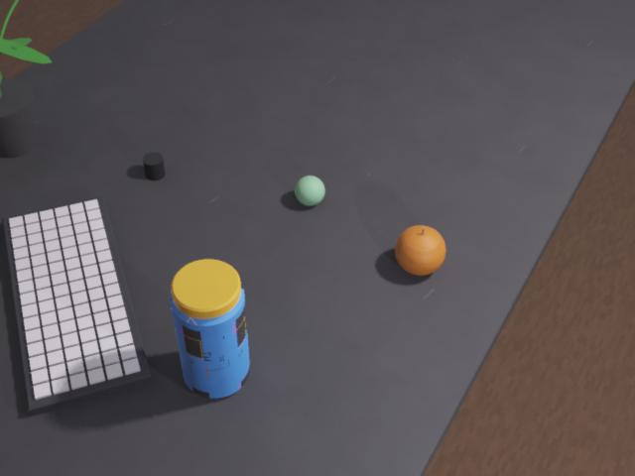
Prompt: Answer this for the image: the jar at pixel (210,327) closer to the camera than the ball at pixel (310,190)?
A) Yes
B) No
Response: A

Prompt: Tell me how far into the scene the cylinder at pixel (154,166) sits, measured from the camera.
A) 110.6 centimeters
B) 233.7 centimeters
Response: A

Prompt: Say the depth of the spot at pixel (209,378).
A) 85.3 centimeters
B) 177.0 centimeters
Response: A

Prompt: how far is the jar at pixel (210,327) from the ball at pixel (310,190) in real life
A) 60.3 centimeters
B) 32.5 centimeters
Response: B

Prompt: Tell me the distance from the viewpoint to the spot at pixel (398,254).
A) 26.3 centimeters
B) 51.0 centimeters
C) 192.8 centimeters
D) 99.2 centimeters
Response: D

Prompt: Taking depth into account, what's the distance between the cylinder at pixel (154,166) and the spot at pixel (421,94)?
A) 74.6 centimeters
B) 222.5 centimeters
C) 128.8 centimeters
D) 43.2 centimeters
Response: D

